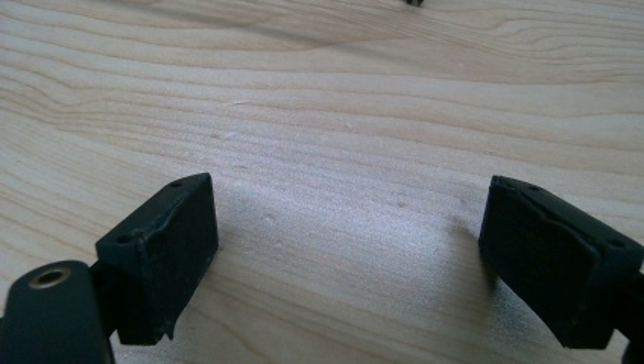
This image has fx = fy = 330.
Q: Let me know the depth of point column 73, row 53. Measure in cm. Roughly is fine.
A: Maybe 14 centimetres.
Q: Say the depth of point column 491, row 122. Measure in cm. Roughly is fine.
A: Looks like 12 centimetres.
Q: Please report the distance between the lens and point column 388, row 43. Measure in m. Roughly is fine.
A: I'd estimate 0.14 metres.
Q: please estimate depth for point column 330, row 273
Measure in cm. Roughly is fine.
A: That's 10 centimetres.
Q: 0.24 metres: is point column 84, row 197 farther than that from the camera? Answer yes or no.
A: no
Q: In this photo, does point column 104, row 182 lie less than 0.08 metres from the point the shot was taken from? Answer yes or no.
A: no
